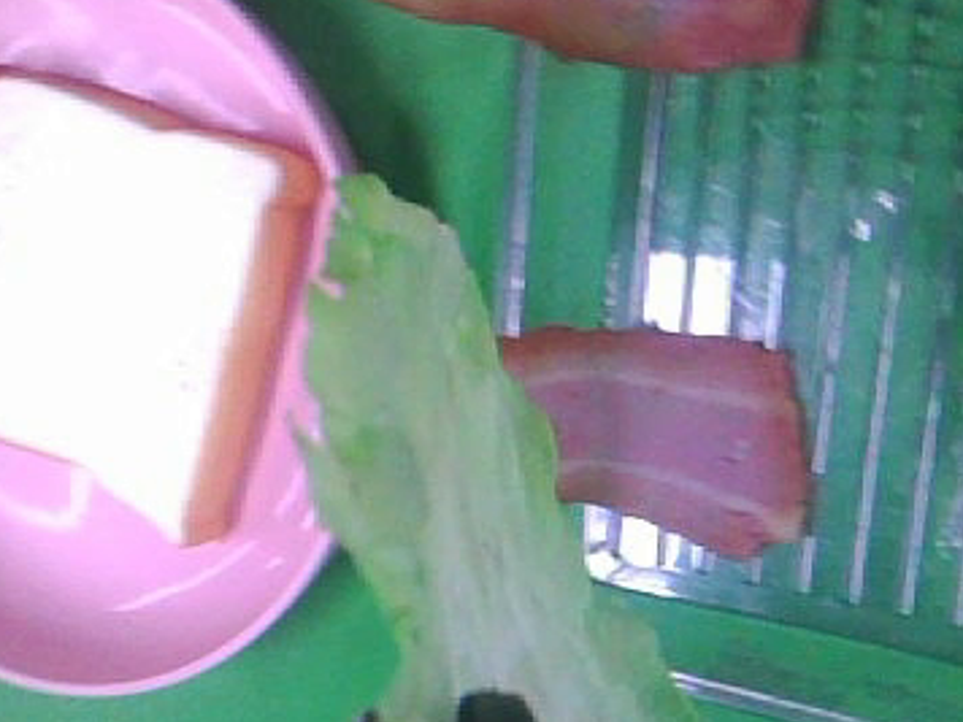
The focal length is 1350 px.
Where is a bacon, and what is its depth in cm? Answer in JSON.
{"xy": [677, 425], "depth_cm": 31.4}
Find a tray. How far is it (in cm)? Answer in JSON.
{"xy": [864, 204], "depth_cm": 30.0}
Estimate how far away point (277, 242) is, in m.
0.34
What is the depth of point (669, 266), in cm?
32.0
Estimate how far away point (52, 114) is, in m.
0.36
